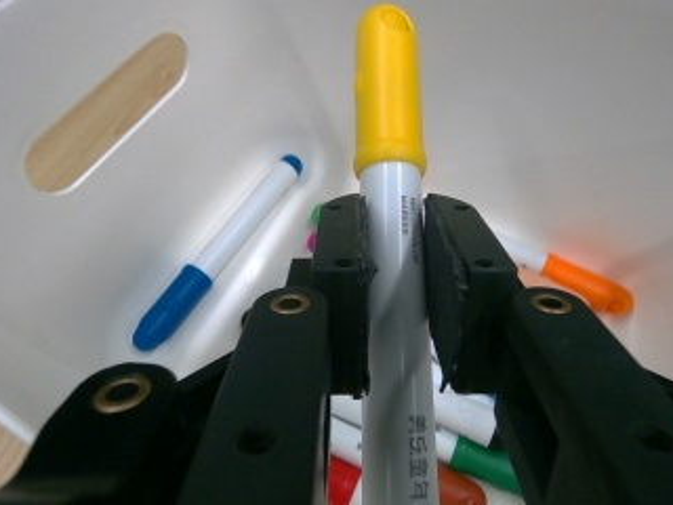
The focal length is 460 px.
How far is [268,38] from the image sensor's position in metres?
0.208

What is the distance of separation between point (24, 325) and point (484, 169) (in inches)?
7.80

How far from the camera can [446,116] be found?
200 mm

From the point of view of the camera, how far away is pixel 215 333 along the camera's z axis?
0.769 ft

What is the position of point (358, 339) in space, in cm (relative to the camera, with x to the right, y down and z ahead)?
(0.4, 1.6, 8.4)

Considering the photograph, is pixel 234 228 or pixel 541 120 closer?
pixel 541 120

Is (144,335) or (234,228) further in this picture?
(234,228)

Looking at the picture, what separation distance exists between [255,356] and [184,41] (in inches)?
6.75

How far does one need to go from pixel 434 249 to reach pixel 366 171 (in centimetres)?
3.1

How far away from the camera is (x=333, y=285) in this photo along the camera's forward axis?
8.2 centimetres

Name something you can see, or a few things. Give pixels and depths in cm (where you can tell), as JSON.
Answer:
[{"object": "orange-capped marker", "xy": [579, 283]}, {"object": "blue-capped marker", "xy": [213, 253], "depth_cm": 24.4}, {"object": "yellow-capped marker", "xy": [390, 190], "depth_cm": 11.0}]

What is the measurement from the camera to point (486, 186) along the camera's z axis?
0.719 feet

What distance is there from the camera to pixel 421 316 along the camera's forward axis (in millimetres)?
99

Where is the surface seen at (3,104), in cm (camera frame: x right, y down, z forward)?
(-10.0, -4.5, 14.3)

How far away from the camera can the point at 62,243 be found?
0.584 ft

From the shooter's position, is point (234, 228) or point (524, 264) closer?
point (524, 264)

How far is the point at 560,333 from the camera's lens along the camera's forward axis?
0.067 metres

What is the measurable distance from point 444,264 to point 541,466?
39 millimetres
